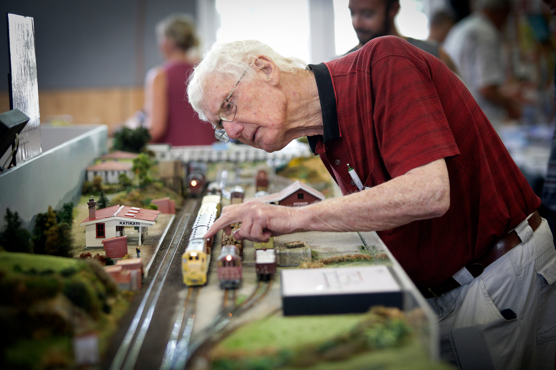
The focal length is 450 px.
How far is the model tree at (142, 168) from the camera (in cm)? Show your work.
Endpoints: (141, 152), (142, 187)
Actual size: about 24.3 cm
Apparent size = sqrt((142 - 141)^2 + (187 - 152)^2) = 35 px
Distance from the camera = focal length * actual size / apparent size = 450 * 24.3 / 35 = 312.4 cm
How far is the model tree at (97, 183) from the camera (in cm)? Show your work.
Endpoints: (96, 174), (96, 191)
Actual size: about 11.0 cm
Apparent size = 191 - 174 = 17 px
Distance from the camera = focal length * actual size / apparent size = 450 * 11.0 / 17 = 291.2 cm
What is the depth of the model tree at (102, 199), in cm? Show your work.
Endpoints: (103, 191), (103, 208)
Actual size: about 9.3 cm
Apparent size = 208 - 191 = 17 px
Distance from the camera = focal length * actual size / apparent size = 450 * 9.3 / 17 = 246.2 cm
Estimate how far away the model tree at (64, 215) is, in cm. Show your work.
Endpoints: (70, 201), (70, 226)
Actual size: about 11.6 cm
Apparent size = 226 - 201 = 25 px
Distance from the camera = focal length * actual size / apparent size = 450 * 11.6 / 25 = 208.8 cm
